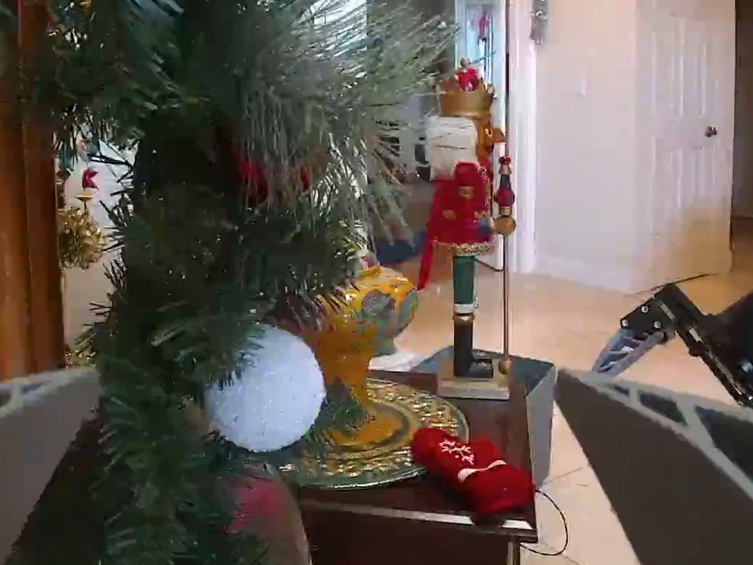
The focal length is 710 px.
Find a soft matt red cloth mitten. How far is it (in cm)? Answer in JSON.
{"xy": [471, 468], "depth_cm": 57.2}
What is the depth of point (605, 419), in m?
0.094
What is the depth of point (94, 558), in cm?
32.4
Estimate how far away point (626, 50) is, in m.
3.680
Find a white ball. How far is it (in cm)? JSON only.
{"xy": [270, 402], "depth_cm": 37.9}
